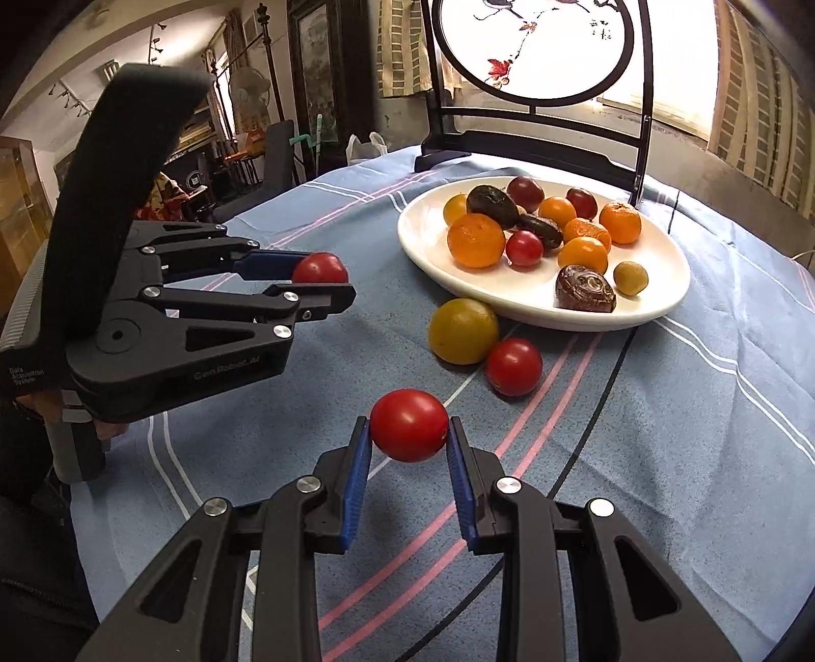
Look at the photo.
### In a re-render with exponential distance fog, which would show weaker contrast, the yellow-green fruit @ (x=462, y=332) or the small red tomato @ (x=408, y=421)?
the yellow-green fruit

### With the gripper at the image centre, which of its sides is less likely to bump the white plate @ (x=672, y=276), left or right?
left

